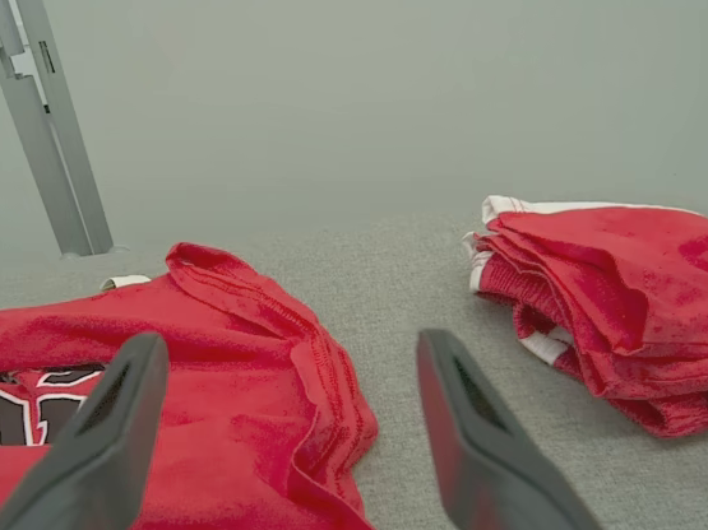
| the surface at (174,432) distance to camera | 26 centimetres. |
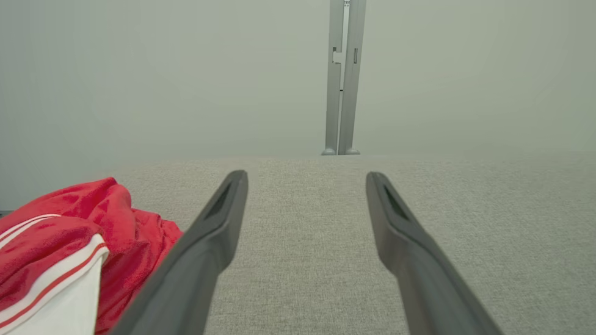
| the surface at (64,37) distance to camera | 65 centimetres. |
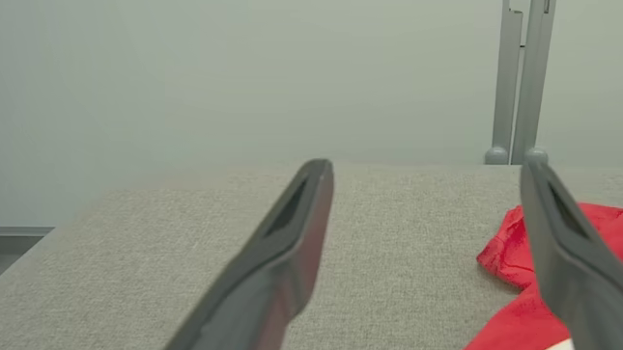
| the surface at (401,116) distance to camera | 76 centimetres. |
